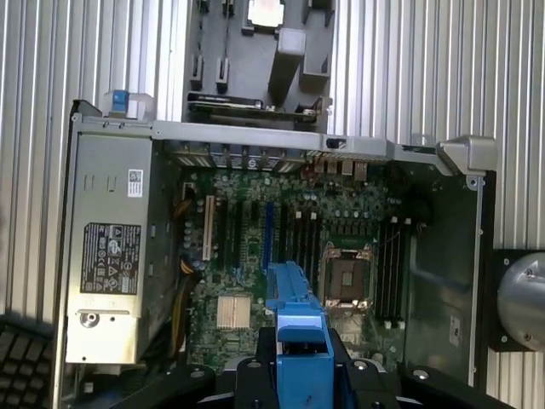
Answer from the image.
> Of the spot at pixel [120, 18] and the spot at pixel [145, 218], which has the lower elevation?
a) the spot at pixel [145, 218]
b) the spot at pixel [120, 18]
b) the spot at pixel [120, 18]
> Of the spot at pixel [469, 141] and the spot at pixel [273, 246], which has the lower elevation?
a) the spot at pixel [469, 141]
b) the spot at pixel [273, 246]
b) the spot at pixel [273, 246]
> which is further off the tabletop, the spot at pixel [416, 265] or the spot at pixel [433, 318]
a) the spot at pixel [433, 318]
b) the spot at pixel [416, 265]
a) the spot at pixel [433, 318]
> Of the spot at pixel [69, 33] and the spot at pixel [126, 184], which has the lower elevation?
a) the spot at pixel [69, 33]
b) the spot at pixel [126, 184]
a) the spot at pixel [69, 33]
